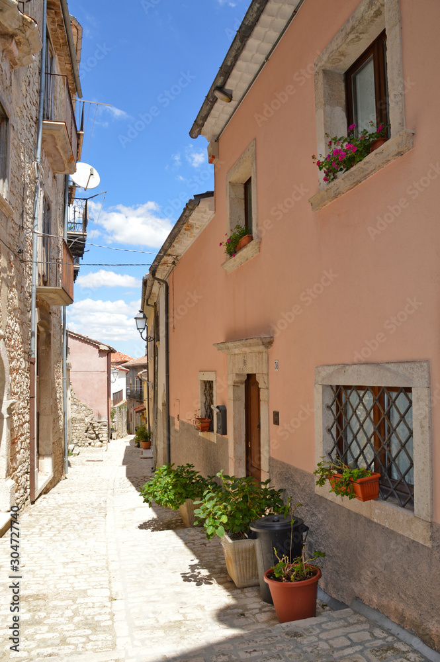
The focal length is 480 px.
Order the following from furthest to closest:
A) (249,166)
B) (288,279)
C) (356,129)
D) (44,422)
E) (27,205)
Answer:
(44,422), (27,205), (249,166), (288,279), (356,129)

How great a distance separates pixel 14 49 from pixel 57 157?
3882mm

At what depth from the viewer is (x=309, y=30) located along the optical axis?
4812 millimetres

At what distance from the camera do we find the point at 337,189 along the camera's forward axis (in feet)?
13.5

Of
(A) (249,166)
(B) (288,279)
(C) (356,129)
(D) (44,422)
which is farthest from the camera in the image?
(D) (44,422)

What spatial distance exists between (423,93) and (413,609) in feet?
11.2

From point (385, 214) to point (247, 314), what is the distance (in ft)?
10.6

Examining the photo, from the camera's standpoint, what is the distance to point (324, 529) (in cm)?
432

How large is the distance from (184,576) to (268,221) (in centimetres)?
417

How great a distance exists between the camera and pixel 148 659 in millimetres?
3297

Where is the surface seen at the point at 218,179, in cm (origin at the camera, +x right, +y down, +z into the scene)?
(-3, -259, 812)

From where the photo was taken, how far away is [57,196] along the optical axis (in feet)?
39.0

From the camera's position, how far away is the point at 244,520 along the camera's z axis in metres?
4.82

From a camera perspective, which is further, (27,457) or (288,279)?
(27,457)

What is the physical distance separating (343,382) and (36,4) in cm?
900

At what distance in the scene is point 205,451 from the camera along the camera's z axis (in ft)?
29.3

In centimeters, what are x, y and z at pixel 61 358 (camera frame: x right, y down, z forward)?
(-457, 79, 1377)

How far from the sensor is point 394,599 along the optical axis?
333cm

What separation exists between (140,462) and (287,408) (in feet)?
45.9

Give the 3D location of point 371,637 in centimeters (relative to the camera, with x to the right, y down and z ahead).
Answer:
(104, 211, 328)

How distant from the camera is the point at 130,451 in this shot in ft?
73.0

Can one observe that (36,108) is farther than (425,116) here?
Yes

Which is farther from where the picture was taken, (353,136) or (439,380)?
(353,136)
